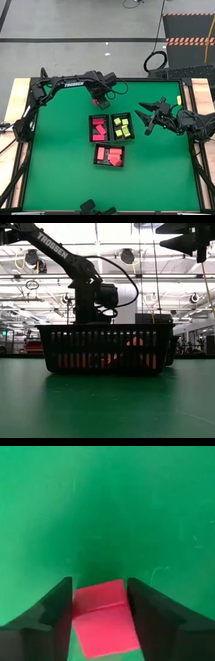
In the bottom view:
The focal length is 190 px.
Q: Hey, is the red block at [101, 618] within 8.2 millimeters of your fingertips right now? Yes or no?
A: no
